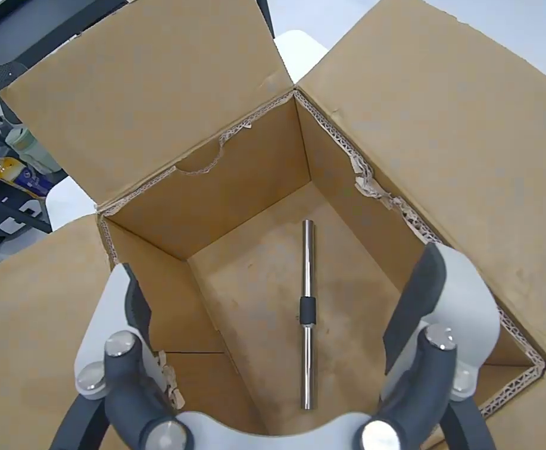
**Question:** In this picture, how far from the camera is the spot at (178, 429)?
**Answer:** around 5.4 cm

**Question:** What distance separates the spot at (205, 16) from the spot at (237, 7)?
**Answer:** around 3.0 cm

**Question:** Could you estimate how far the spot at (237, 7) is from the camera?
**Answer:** around 24.9 cm

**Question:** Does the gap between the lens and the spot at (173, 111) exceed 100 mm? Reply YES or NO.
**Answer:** YES

